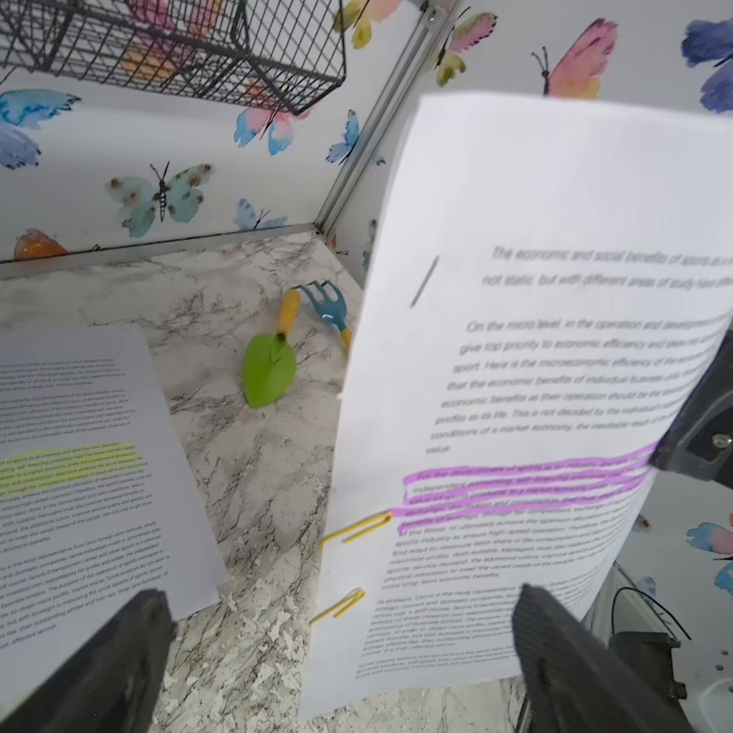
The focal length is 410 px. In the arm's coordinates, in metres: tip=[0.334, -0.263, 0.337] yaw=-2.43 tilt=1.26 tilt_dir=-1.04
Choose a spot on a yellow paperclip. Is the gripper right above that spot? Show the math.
Yellow paperclip: pixel (354, 597)
Where the gripper would land: (124, 726)
Offset right in the image ~ 0.050 m
Offset up in the image ~ 0.027 m
Image right, in the arm's axes = (cos(yaw), sin(yaw)) = (cos(-2.43), sin(-2.43)) = (-0.757, -0.653)
Image up, in the arm's axes = (-sin(yaw), cos(yaw)) = (0.653, -0.757)
Move = offset right * image right + offset up * image up = 0.050 * (-0.757, -0.653) + 0.027 * (0.653, -0.757) = (-0.020, -0.053) m
Goal = tip + move = (0.334, -0.263) + (-0.020, -0.053) = (0.314, -0.316) m
Length of the move = sqrt((-0.020)**2 + (-0.053)**2) = 0.057 m
Lined up (within 0.02 m)? 0.057 >= 0.02, so no
